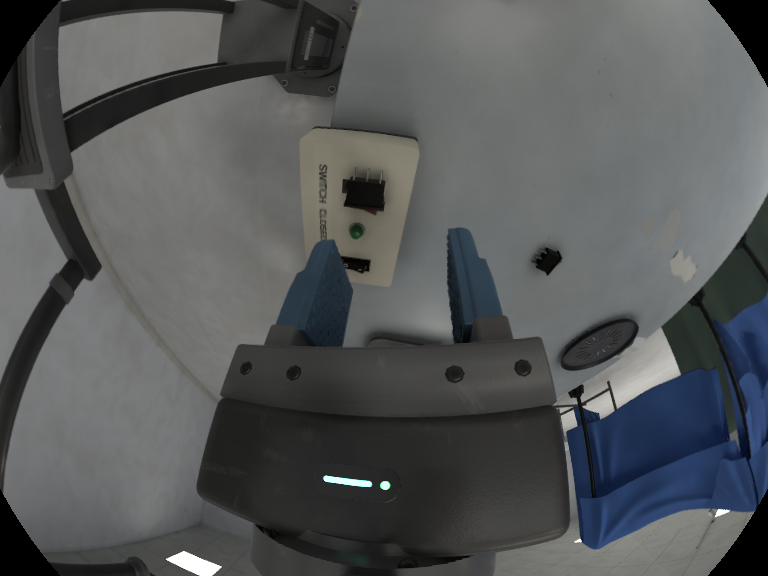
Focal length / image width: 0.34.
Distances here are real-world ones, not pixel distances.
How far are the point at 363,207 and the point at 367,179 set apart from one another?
2.2 centimetres

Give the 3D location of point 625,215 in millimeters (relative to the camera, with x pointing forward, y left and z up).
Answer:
(213, -295, 89)

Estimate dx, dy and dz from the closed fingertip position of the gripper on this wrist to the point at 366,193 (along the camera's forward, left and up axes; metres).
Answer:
(0.056, 0.019, 0.058)

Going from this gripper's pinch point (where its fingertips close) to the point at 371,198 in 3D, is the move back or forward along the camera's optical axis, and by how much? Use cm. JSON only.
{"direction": "forward", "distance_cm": 5.9}

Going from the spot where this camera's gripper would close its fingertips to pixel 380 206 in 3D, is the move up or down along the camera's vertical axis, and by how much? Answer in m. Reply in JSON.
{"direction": "up", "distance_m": 0.050}

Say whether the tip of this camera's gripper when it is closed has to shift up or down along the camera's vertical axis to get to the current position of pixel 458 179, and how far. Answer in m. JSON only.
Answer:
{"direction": "up", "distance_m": 0.089}

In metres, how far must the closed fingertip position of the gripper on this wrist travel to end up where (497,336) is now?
0.07

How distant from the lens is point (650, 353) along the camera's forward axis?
2024 mm

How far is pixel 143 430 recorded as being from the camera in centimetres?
194.1

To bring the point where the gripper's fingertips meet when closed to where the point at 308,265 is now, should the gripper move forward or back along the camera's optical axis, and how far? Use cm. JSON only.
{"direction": "back", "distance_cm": 2.1}

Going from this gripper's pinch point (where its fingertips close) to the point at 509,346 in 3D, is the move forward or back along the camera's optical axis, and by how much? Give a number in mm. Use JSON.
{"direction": "back", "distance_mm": 69}

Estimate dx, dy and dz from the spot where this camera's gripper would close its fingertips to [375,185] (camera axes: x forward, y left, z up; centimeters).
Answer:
(5.2, 1.2, 6.3)

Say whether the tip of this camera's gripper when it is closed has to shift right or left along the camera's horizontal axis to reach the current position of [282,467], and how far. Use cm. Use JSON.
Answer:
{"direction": "left", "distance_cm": 3.0}

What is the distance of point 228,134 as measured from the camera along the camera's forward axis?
0.82 meters

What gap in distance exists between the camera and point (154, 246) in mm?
1301

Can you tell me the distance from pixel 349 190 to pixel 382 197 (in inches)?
1.00

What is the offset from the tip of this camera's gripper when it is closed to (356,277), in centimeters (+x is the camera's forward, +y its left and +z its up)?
(14.1, 3.4, -0.2)

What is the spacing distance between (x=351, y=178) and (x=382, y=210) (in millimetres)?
34

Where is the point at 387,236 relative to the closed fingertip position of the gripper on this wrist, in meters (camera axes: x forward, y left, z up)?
(0.099, 0.002, 0.033)

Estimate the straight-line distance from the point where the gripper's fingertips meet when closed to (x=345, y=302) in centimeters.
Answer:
3.2
